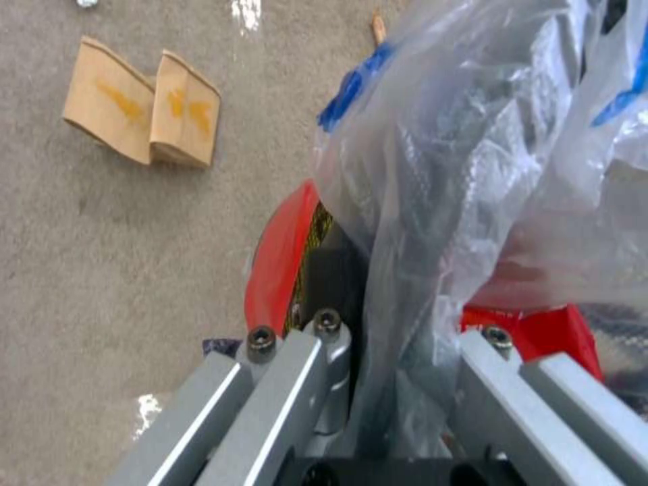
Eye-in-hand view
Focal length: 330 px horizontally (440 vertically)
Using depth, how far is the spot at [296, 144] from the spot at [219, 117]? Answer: roughly 105 mm
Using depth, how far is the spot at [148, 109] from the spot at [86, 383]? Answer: roughly 237 mm
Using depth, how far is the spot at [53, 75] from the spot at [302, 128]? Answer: roughly 300 mm
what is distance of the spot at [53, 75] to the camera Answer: roughly 383 mm
